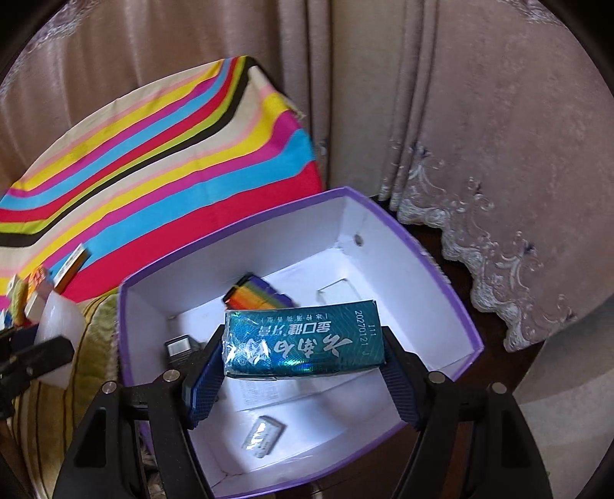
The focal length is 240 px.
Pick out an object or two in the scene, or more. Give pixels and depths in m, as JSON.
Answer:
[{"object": "purple-edged white cardboard box", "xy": [416, 288], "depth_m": 0.241}, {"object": "rainbow-striped pouch", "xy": [253, 297], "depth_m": 0.283}, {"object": "teal foil-wrapped carton", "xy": [302, 341], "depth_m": 0.092}]

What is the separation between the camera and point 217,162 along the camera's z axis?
345mm

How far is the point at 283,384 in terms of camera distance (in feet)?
0.730

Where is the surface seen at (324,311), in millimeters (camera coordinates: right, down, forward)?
(9, 20, 98)

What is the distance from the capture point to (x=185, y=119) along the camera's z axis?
454 millimetres

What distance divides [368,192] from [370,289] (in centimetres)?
83.6

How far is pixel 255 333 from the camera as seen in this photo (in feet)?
0.307

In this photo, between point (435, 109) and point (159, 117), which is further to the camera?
point (435, 109)

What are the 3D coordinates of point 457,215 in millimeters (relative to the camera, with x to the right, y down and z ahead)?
(597, -191, 756)

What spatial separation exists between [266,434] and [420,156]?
2.973ft

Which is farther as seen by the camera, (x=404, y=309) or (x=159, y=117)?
(x=159, y=117)

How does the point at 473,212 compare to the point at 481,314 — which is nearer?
the point at 473,212

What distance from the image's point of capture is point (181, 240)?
0.249m

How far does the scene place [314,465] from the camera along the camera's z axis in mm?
144

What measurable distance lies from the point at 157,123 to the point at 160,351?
1.883 ft

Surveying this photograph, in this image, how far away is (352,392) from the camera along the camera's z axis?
0.798 ft

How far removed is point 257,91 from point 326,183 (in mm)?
580

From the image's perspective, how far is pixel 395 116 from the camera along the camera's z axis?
721 mm
